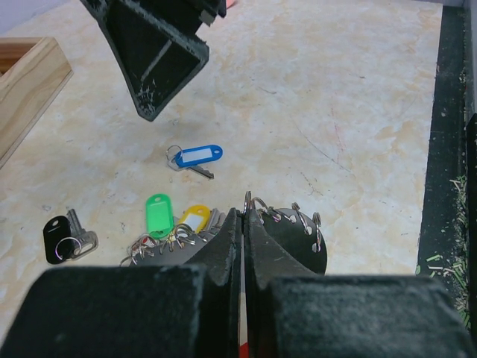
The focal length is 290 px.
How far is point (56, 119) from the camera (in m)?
0.350
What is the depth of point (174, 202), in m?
0.264
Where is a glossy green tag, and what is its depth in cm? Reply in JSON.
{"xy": [158, 209], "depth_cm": 25.4}
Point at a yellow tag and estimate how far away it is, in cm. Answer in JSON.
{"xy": [195, 218], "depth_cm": 24.7}
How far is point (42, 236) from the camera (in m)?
0.248
